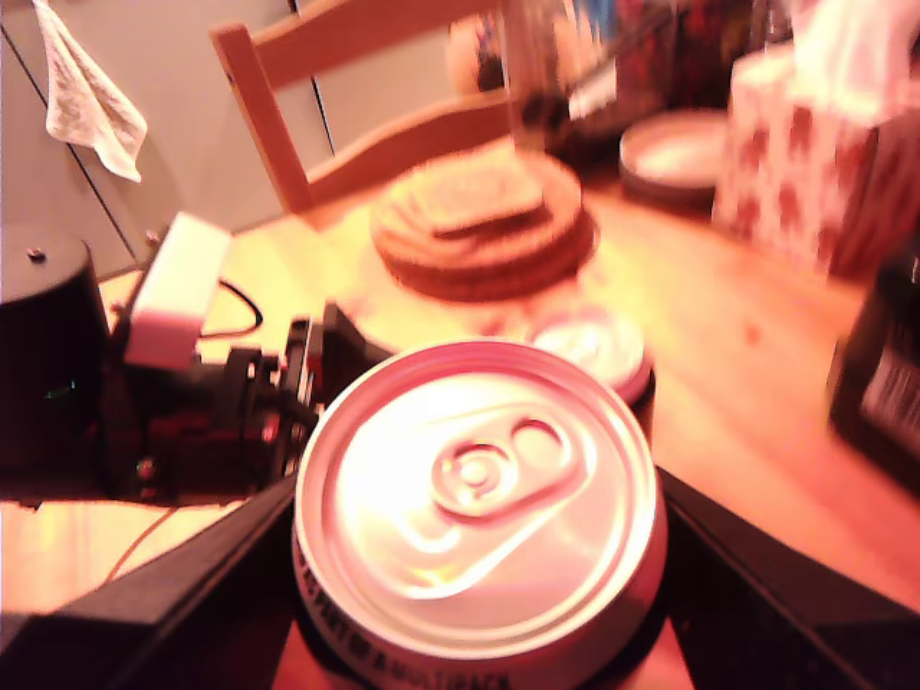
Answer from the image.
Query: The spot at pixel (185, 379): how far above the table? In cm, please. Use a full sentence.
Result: The spot at pixel (185, 379) is 13.2 cm above the table.
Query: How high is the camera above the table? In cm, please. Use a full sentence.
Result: The lens's height over the table is 31.0 cm.
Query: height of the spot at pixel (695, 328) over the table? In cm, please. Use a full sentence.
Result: The spot at pixel (695, 328) is 0.0 cm above the table.
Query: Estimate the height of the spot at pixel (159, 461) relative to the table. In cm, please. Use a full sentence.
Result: Measured up from the table, the spot at pixel (159, 461) is at 11.9 cm.
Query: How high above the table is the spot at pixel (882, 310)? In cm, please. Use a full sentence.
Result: Measured up from the table, the spot at pixel (882, 310) is at 9.0 cm.
